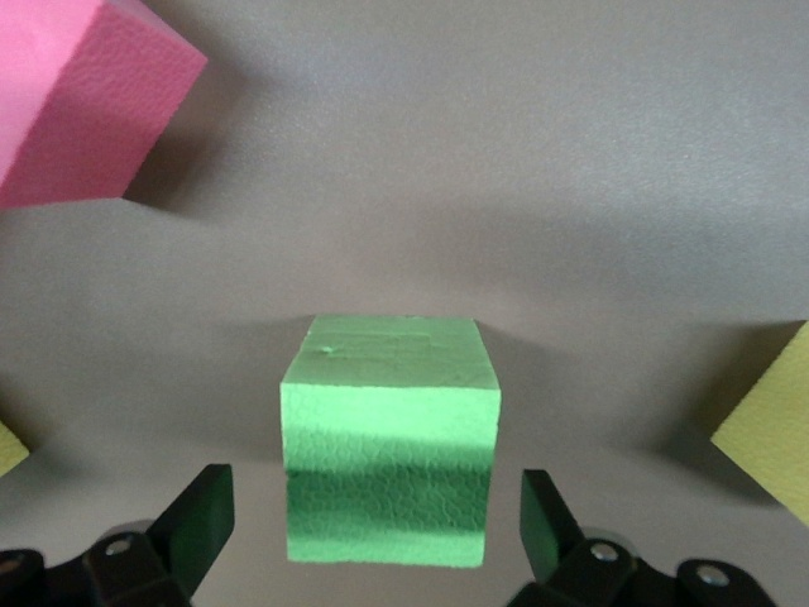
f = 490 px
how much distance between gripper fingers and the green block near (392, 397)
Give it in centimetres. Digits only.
4.8
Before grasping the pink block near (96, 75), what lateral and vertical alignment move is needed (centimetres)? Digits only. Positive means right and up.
(-6.8, 12.4)
